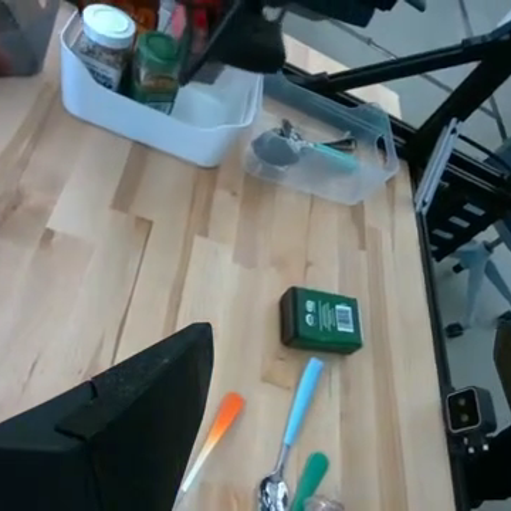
<question>How far do the fingertips need to slide left or right to match up with the small spice jar near 104,41? A rough figure will do.</question>
<answer>Left by 201 millimeters</answer>
<question>Say whether the arm needs to shift left or right to align with the white bin near 195,134.</question>
<answer>Left</answer>
<question>fingertips to the green-handled spoon near 318,463, full move in tool frame pls
A rough figure will do.</question>
<answer>Left by 8 millimeters / down by 265 millimeters / forward by 237 millimeters</answer>
<question>How much does the wrist need to advance for the fingertips to be even with the blue-handled spoon near 274,488? A rough figure will do.</question>
<answer>201 millimeters</answer>
<question>how far ahead of the gripper tips is the white bin near 195,134 along its axis
A rough figure will do.</question>
<answer>394 millimeters</answer>
<question>What's the vertical misalignment between the gripper heading and the white bin near 195,134, seen in the wrist cam? A rough figure will do.</question>
<answer>Up by 16 millimeters</answer>
<question>How much lateral travel brings the tool tip in line with the blue-handled spoon near 274,488? A rough figure will do.</question>
<answer>Left by 45 millimeters</answer>
